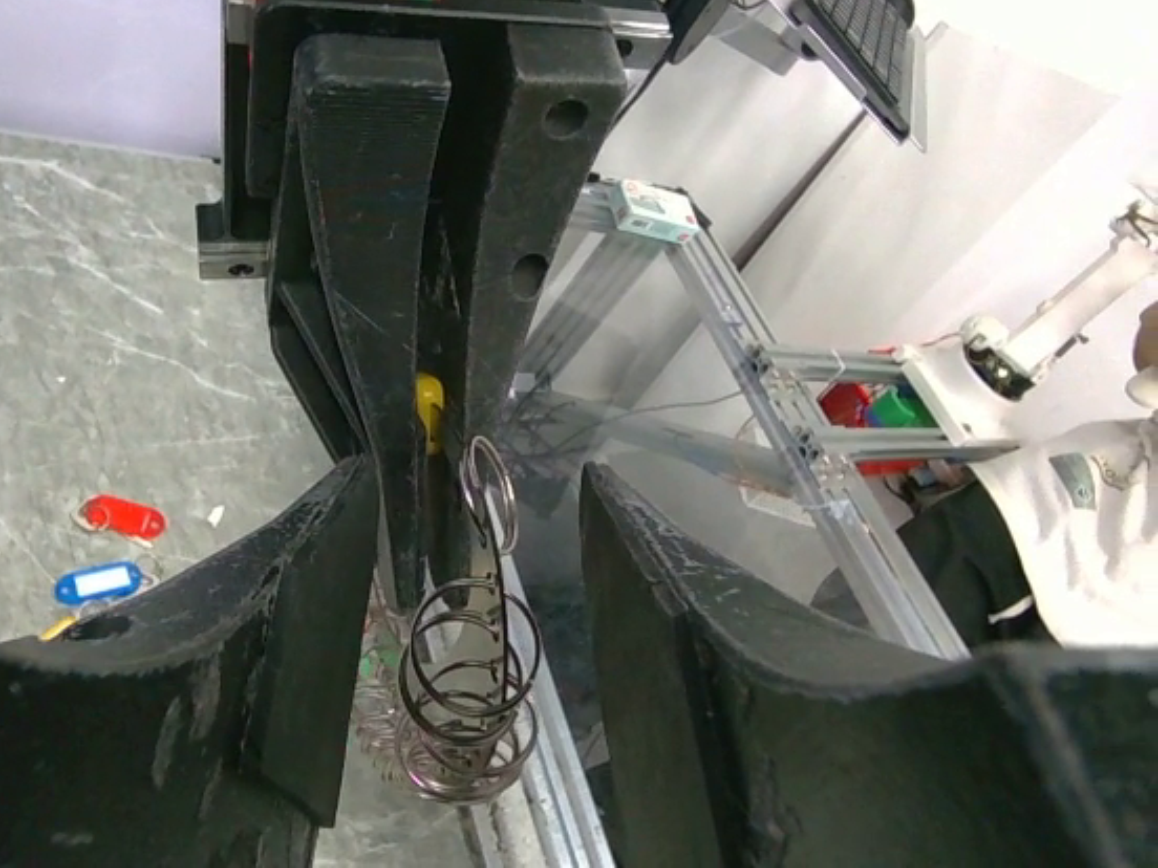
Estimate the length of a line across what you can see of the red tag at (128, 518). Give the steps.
Physical size ≈ 5.3 cm
Edge pixels: (81, 509), (165, 525)
Size in the image = √((165 − 81)² + (525 − 509)²) = 86 px
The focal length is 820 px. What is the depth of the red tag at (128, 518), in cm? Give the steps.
Distance = focal length × physical size / size in the image = 820 × 5.3 / 86 = 50.5 cm
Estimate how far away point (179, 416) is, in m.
0.598
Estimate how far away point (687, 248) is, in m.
1.084
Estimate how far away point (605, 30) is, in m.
0.139
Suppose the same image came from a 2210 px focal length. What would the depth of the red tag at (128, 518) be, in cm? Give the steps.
Distance = focal length × physical size / size in the image = 2210 × 5.3 / 86 = 136.2 cm
